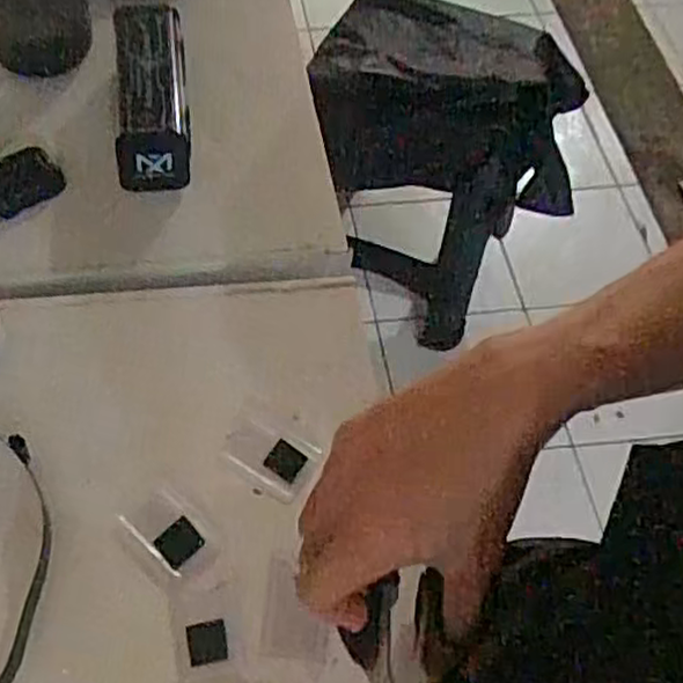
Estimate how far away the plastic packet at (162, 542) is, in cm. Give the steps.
Edge pixels: (150, 493), (211, 578)
Real size ~ 6.9 cm
Size in the image = sqrt((211 - 150)**2 + (578 - 493)**2) = 105 px
Focal length ~ 820 px
Distance from the camera = focal length * real size / size in the image = 820 * 6.9 / 105 = 53.9 cm
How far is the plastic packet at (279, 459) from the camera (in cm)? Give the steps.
Edge pixels: (226, 436), (312, 477)
Real size ~ 6.8 cm
Size in the image = sqrt((312 - 226)**2 + (477 - 436)**2) = 95 px
Distance from the camera = focal length * real size / size in the image = 820 * 6.8 / 95 = 58.7 cm
